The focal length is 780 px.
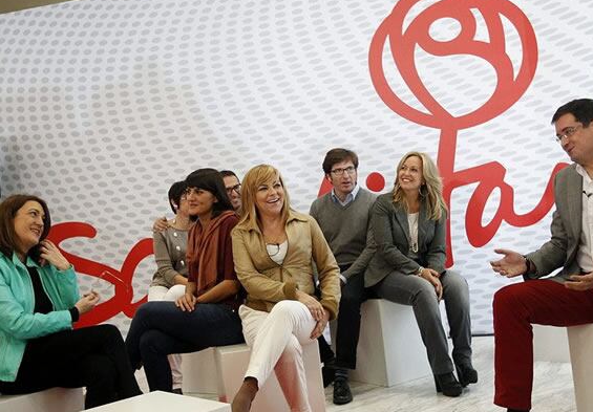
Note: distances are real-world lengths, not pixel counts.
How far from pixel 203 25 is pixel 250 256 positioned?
321 cm

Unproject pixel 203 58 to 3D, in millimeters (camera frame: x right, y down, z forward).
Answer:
(-766, -1214, 6431)

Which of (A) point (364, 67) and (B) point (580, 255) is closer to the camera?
(B) point (580, 255)

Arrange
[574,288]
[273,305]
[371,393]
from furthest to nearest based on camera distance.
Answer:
[371,393], [273,305], [574,288]

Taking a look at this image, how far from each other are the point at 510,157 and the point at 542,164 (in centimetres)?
23

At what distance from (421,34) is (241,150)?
1676 mm

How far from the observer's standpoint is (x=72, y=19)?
6.64m

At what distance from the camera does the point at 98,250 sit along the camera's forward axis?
6546 mm

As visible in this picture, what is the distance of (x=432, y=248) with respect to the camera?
473cm

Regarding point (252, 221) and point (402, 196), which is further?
point (402, 196)

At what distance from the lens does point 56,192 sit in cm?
666

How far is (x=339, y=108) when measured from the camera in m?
6.09

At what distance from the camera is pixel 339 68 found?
6.11 m

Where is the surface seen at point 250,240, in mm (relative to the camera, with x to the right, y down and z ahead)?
(-224, 168, 3792)

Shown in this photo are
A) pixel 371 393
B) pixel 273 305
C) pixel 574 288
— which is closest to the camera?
pixel 574 288

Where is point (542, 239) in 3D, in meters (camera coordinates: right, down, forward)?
(1.77, 0.24, 5.57)

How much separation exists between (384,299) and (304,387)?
140cm

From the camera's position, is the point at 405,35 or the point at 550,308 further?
the point at 405,35

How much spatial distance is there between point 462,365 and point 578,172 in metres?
1.41

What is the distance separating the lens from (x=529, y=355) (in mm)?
3187

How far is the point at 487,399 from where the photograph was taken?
399cm

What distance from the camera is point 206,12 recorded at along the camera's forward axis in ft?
21.1

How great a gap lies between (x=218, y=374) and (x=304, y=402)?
558 millimetres
